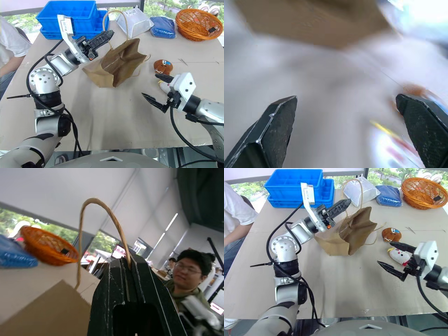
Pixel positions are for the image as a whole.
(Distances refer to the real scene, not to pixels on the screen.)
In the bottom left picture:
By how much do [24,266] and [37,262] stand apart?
0.04 m

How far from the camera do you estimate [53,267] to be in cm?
57.1

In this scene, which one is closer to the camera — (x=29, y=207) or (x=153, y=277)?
(x=153, y=277)

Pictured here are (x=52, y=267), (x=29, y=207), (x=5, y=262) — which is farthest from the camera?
(x=29, y=207)

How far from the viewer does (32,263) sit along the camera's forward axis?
468mm

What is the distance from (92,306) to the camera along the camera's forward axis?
61 millimetres

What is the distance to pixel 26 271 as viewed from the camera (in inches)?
17.88

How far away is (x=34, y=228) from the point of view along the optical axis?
2.091 ft

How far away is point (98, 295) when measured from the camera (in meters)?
0.06

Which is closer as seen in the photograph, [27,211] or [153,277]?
[153,277]

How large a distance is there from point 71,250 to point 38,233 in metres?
0.17

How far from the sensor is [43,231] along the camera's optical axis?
0.68 meters

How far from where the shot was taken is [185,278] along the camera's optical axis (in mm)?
814

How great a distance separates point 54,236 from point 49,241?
35 millimetres

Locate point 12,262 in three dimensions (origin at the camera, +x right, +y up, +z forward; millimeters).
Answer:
(-292, -29, 405)

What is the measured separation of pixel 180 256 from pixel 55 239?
732mm

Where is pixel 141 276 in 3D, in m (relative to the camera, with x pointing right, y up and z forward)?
(0.014, -0.011, 0.065)

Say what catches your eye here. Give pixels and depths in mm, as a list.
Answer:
- orange basket [47, 250]: 505 mm
